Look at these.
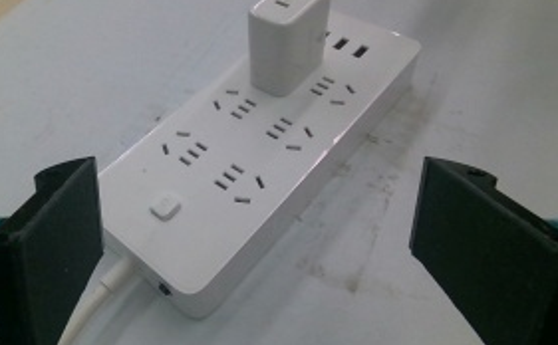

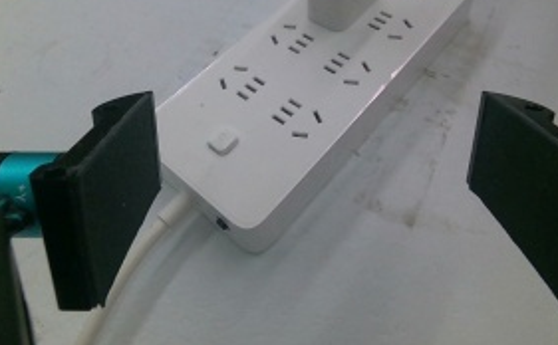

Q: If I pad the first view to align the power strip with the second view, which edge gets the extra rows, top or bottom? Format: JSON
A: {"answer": "bottom"}
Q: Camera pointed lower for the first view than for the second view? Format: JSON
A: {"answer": "no"}
